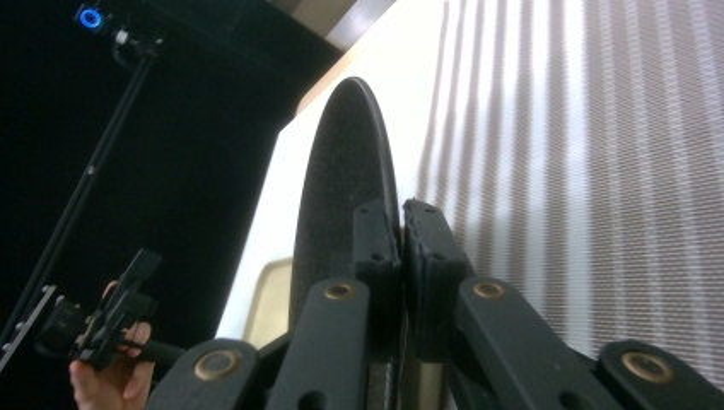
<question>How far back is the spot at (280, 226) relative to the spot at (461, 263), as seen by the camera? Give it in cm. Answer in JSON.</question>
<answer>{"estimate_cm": 49.0}</answer>
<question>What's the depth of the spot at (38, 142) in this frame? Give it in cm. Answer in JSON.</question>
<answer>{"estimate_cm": 118.0}</answer>
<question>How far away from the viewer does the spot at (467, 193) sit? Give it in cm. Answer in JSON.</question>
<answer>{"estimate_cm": 25.8}</answer>
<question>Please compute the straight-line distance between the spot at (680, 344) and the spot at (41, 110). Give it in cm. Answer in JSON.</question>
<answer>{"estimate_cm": 158.4}</answer>
